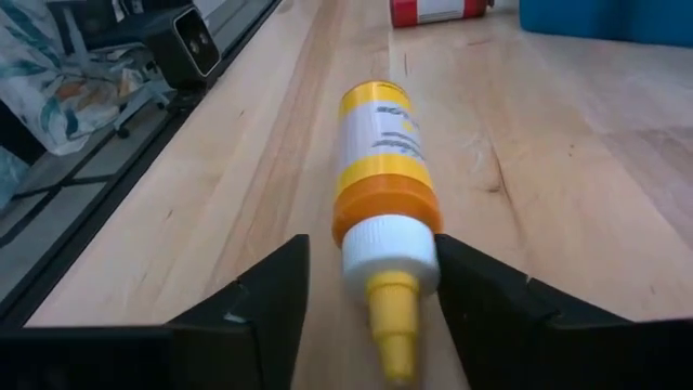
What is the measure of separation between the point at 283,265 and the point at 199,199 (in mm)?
108

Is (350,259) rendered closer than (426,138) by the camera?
Yes

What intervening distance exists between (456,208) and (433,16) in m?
0.205

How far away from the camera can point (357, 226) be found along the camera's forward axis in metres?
0.097

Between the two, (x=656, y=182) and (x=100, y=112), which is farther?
(x=100, y=112)

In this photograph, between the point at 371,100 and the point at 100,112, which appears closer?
the point at 371,100

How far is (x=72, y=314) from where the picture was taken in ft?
0.443

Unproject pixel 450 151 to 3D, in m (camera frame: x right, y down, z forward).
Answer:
(0.049, -0.020, 0.165)

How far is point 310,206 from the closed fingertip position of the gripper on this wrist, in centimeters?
5.4

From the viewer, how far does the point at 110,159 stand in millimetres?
1955

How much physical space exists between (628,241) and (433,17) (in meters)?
0.229

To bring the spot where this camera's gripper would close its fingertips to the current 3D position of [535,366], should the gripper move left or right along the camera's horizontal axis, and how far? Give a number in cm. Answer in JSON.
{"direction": "right", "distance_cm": 2.3}

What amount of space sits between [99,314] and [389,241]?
4.62 inches

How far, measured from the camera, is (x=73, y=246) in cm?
16.5

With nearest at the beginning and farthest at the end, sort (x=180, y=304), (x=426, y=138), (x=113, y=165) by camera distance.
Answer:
(x=180, y=304)
(x=426, y=138)
(x=113, y=165)

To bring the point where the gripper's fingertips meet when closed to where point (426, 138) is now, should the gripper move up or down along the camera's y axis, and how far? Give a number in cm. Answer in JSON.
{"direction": "up", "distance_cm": 4.6}

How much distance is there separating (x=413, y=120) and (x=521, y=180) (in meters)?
0.051

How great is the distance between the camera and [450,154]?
16.3cm

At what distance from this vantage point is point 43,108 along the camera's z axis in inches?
80.82

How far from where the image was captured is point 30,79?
199.9 centimetres

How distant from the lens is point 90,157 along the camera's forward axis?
2018 mm

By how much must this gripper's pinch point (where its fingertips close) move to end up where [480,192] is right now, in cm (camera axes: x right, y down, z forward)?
(4.3, -1.9, 3.2)

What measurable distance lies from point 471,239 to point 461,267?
0.042m

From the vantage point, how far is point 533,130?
0.539ft

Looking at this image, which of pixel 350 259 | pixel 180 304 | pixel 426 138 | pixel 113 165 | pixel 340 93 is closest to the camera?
pixel 350 259

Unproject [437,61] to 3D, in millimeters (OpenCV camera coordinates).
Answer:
(63, -90, 240)

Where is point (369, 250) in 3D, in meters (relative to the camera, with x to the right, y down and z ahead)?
(0.006, 0.015, 0.090)
